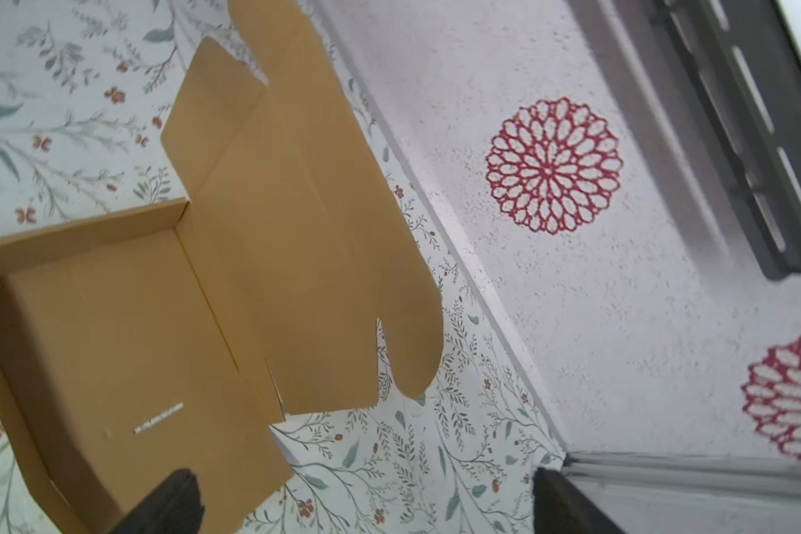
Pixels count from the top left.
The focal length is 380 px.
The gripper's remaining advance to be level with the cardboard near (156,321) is 22.7 cm.
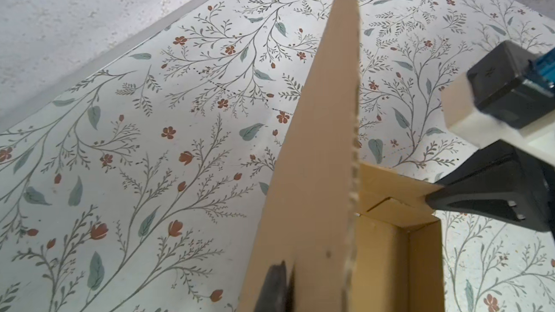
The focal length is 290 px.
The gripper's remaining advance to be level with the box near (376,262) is 13.4 cm.
